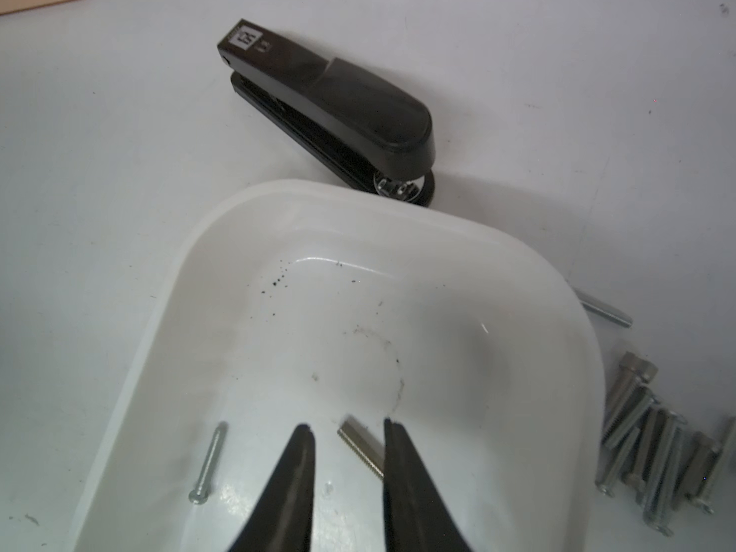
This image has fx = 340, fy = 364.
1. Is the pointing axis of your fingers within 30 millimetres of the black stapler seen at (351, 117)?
No
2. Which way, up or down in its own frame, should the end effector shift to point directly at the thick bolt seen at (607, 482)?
Down
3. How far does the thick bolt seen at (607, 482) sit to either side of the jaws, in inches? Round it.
5 inches right
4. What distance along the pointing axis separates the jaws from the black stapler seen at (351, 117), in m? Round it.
0.10 metres
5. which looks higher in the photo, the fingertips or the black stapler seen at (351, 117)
The black stapler seen at (351, 117)
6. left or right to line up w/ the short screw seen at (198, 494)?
Left
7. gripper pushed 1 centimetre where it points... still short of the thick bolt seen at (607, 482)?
Yes
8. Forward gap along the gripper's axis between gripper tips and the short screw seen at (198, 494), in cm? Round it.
4 centimetres
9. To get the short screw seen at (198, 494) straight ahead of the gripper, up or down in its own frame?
Down
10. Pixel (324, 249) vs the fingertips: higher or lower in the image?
Higher
